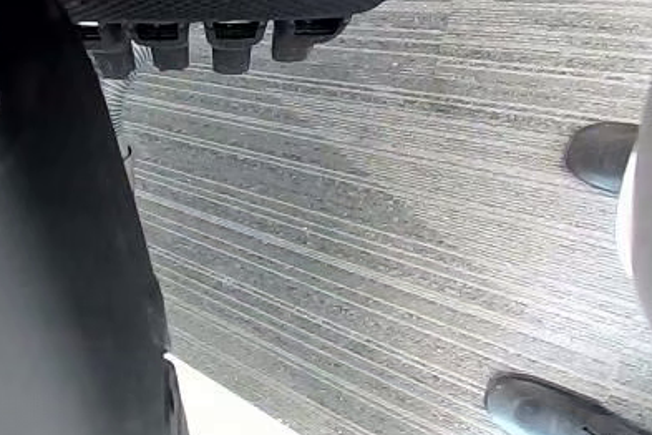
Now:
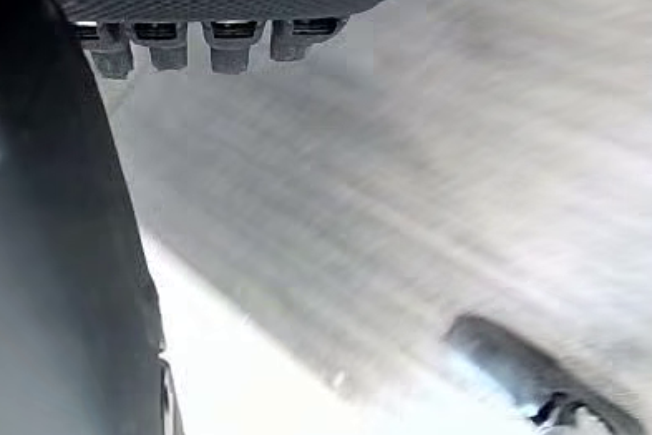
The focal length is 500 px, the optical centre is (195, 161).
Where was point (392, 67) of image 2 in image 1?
[365, 140]
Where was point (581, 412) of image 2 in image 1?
out of view
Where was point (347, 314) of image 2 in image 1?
[381, 396]
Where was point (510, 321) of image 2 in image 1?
[544, 373]
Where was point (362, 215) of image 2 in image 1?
[371, 288]
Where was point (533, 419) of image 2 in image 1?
out of view
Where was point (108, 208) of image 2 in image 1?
on the gripper
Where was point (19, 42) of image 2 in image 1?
on the gripper
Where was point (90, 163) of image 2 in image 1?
on the gripper
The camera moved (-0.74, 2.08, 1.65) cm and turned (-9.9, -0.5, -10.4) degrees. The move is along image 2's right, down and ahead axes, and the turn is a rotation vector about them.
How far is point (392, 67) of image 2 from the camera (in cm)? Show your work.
Match in image 1: (365, 140)
Lens distortion: small
With the camera's turn undone = (365, 140) rotated by (9.9, 0.5, 10.4) degrees = (382, 85)
Shift in y = 85 - 67 = 18 px
Pixels from centre = 85 - 161 = -76 px
Depth = (focal length · move down - pixels from centre · move ahead) / shift = (500 · 2.08 - (-76) · 1.65) / 18 = (1040 - (-125.4)) / 18 = 1165.4 / 18 = 64.7 cm
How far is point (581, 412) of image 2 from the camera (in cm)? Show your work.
Match in image 1: out of view, so can't triangulate
Depth by eye ≈ 45.9 cm
